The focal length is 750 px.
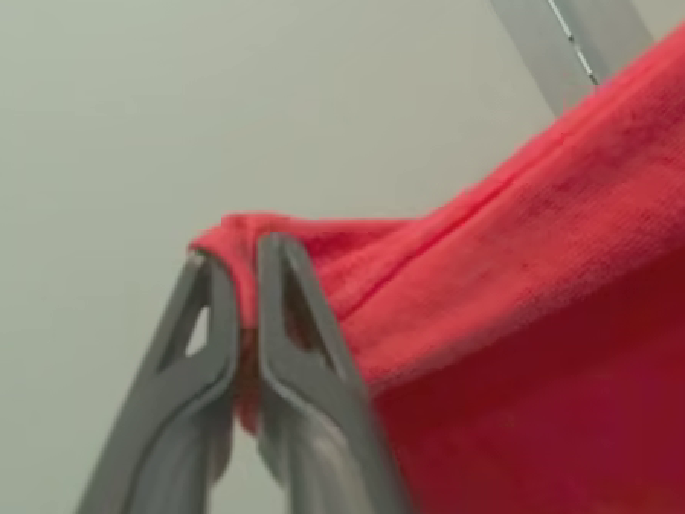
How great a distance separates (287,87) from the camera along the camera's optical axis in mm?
470

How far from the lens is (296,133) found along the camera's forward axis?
471 mm

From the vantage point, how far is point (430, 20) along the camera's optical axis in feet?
1.568

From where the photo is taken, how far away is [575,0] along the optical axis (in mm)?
485

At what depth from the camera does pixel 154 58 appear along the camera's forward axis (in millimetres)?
461

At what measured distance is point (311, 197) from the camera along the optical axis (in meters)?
0.472

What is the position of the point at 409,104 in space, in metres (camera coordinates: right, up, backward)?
(0.041, 0.096, -0.478)

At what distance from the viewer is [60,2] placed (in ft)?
1.484

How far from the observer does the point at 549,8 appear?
19.08 inches

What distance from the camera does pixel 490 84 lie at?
48.2cm

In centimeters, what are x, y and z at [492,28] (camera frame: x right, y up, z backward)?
(9.2, 14.4, -48.2)
